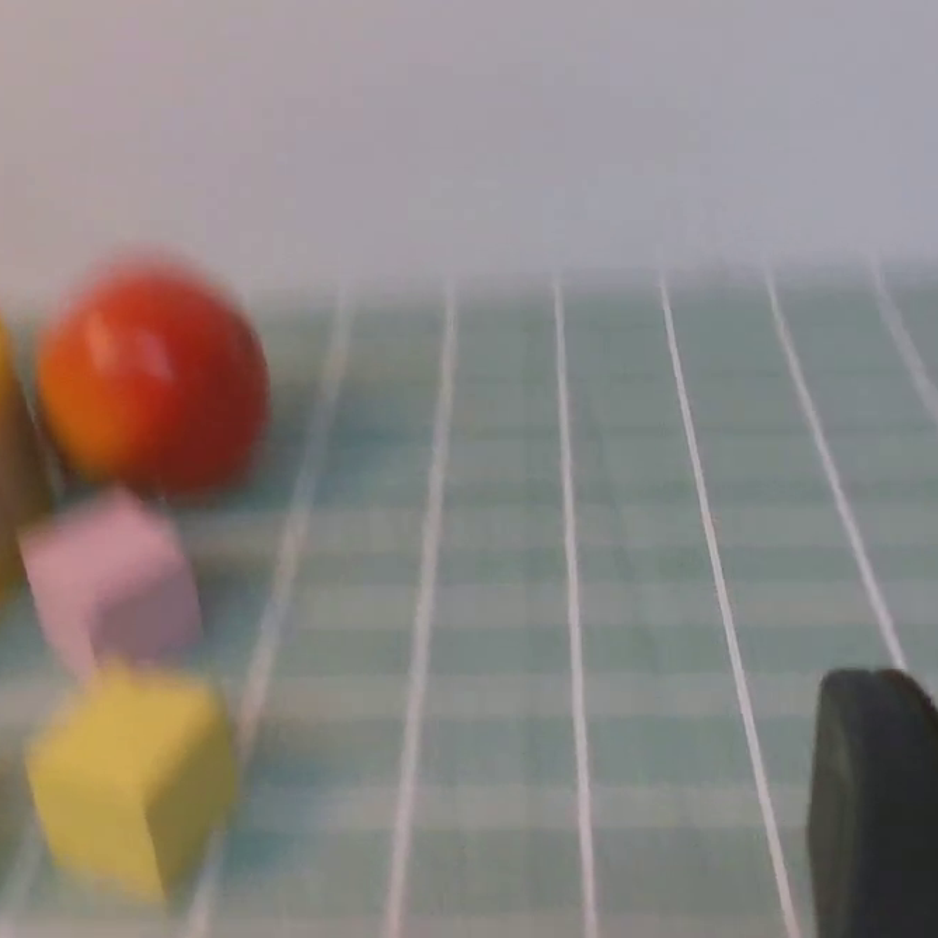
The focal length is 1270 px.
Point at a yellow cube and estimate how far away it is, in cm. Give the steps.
Position in the image: (129, 760)
Opposite edges: (72, 872), (191, 679)
Span in pixels = sqrt((191 - 72)**2 + (872 - 679)**2) = 227 px
True span ~ 5.8 cm
Depth = focal length * true span / span in pixels = 1270 * 5.8 / 227 = 32.4 cm
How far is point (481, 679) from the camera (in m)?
0.386
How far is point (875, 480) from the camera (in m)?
0.461
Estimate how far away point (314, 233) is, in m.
0.584
